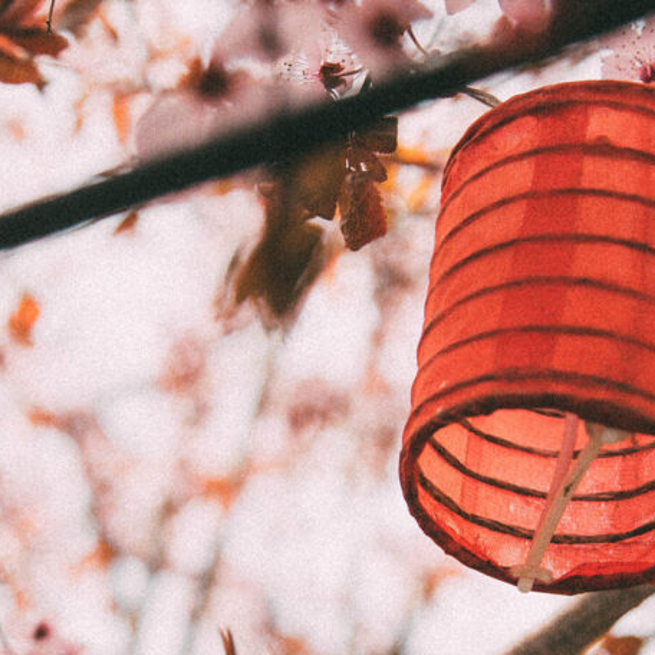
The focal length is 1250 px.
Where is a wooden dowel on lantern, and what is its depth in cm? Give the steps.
Location: (563, 494)
Edges: (519, 592), (593, 423)
Apparent size = sqrt((593 - 519)^2 + (592 - 423)^2) = 184 px
Actual size ≈ 3.9 cm
Distance = focal length * actual size / apparent size = 1250 * 3.9 / 184 = 26.5 cm
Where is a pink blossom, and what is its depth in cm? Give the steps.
Location: (197, 109)
Edges: (131, 141), (250, 85)
Apparent size = sqrt((250 - 131)^2 + (141 - 85)^2) = 132 px
Actual size ≈ 3.2 cm
Distance = focal length * actual size / apparent size = 1250 * 3.2 / 132 = 30.3 cm
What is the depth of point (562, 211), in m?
0.256
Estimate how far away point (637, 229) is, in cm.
25.2
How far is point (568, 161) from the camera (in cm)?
26.3
